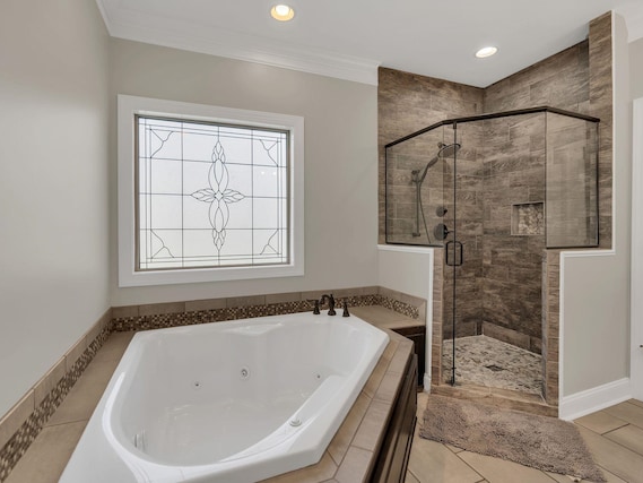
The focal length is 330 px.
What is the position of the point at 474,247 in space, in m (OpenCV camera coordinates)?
(1.57, 0.06, 3.39)

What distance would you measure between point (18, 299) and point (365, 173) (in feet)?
7.84

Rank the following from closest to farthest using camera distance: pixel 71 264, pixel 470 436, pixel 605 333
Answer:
pixel 71 264 → pixel 470 436 → pixel 605 333

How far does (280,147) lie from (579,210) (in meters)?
2.25

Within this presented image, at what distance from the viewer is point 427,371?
236cm

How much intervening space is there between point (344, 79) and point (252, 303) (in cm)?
198

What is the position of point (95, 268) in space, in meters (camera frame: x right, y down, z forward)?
(-1.27, 0.15, 1.84)

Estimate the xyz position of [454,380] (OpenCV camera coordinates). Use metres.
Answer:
(0.96, 1.00, 2.38)

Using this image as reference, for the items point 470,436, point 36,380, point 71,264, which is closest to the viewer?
point 36,380

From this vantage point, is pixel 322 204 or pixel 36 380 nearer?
pixel 36 380

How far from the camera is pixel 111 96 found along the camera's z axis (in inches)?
84.2

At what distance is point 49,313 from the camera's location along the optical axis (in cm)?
124

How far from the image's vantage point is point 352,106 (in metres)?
2.80

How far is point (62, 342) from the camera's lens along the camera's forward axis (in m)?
1.37

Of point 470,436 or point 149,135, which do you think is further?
point 149,135

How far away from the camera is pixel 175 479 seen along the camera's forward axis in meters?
0.82

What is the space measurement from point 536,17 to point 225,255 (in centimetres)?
278

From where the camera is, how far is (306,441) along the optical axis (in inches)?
38.0

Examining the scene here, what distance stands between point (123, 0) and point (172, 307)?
76.9 inches

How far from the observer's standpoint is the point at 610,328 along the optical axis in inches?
90.4

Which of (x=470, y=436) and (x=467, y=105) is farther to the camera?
(x=467, y=105)

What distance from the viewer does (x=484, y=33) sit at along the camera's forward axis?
8.05 ft

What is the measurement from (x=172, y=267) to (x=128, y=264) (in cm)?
29
